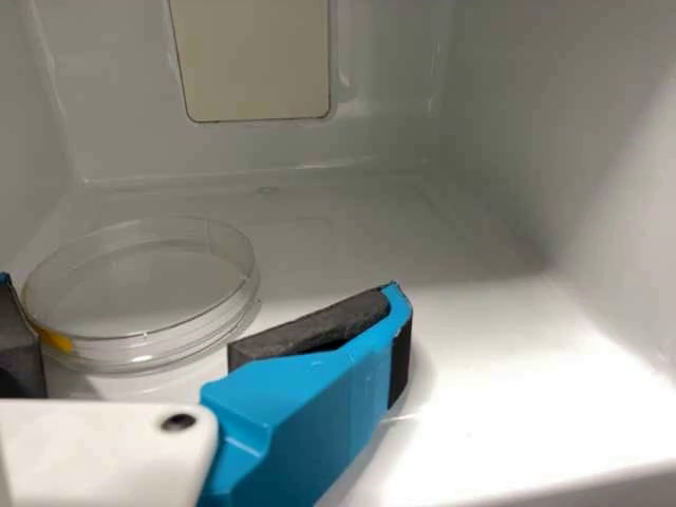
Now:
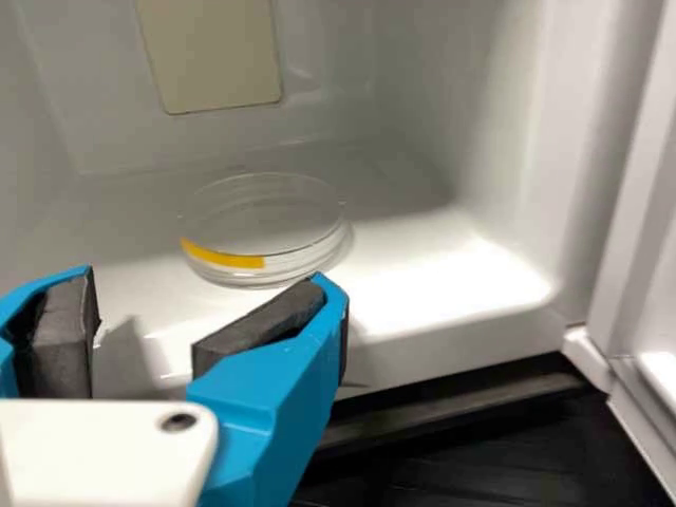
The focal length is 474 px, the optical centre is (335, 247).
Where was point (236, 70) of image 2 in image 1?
[277, 75]
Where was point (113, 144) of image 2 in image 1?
[125, 152]
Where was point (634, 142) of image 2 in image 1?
out of view
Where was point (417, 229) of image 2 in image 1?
[508, 308]
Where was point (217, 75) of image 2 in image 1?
[254, 80]
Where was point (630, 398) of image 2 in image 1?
out of view
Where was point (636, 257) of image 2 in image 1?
out of view
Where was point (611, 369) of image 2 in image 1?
out of view
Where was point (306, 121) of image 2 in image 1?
[353, 141]
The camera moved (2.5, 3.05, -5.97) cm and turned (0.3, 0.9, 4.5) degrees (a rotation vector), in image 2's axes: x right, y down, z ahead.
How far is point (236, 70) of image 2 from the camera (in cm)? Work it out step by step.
Match in image 1: (277, 75)
Lens distortion: small
With the camera's turn undone = (277, 75) rotated by (-0.3, -0.9, -4.5) degrees = (256, 83)
Shift in x = 256 − 236 = 20 px
Pixels from centre = 256 − 335 = -79 px
Depth = (focal length × move right − pixels from centre × move ahead) / shift = (474 × 2.5 − (-79) × (-5.97)) / 20 = (1185 − 471.63) / 20 = 713.37 / 20 = 35.7 cm
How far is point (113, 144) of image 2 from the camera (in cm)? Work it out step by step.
Match in image 1: (125, 152)
Lens distortion: small
With the camera's turn undone = (125, 152) rotated by (-0.3, -0.9, -4.5) degrees = (109, 171)
Shift in y = 171 − 144 = 27 px
Pixels from centre = 171 − 247 = -76 px
Depth = (focal length × move down − pixels from centre × move ahead) / shift = (474 × 3.05 − (-76) × (-5.97)) / 27 = (1445.7 − 453.72) / 27 = 991.98 / 27 = 36.7 cm
